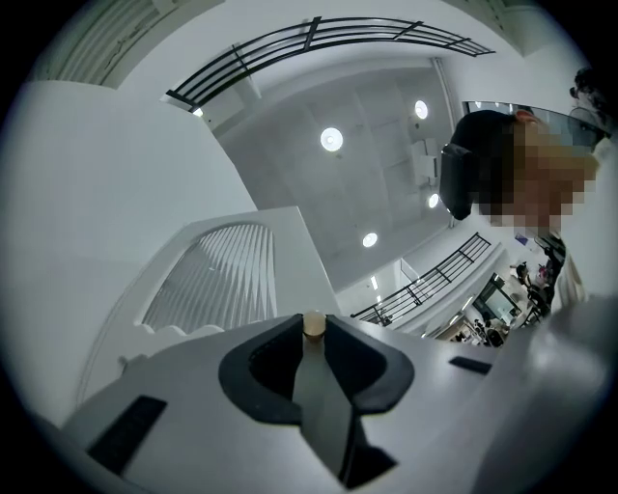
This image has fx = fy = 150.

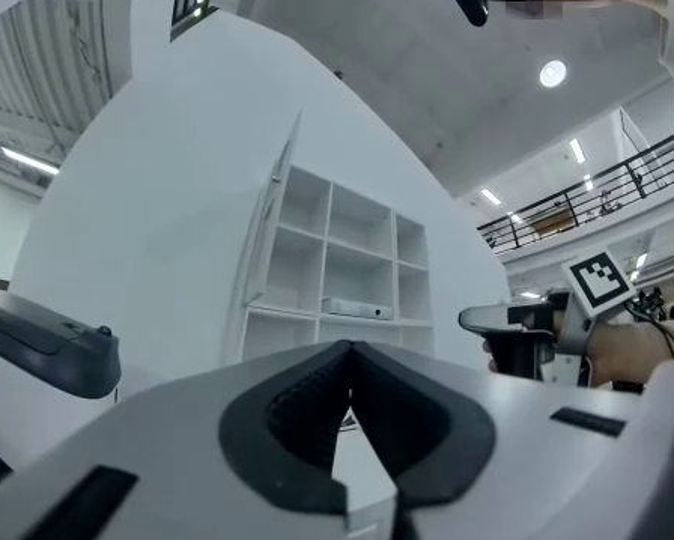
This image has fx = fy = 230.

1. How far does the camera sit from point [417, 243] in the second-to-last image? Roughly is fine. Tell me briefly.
It's about 5.3 meters away.
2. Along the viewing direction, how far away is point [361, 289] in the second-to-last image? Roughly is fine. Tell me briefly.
Roughly 6.9 meters.
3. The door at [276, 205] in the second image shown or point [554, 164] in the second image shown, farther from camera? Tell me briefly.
It would be point [554, 164] in the second image shown.
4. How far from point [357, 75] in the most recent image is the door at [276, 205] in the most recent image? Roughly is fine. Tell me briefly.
~5.1 meters
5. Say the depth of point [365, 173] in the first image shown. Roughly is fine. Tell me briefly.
That's 4.3 meters.
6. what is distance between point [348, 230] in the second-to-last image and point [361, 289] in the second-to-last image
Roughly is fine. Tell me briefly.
roughly 3.3 meters
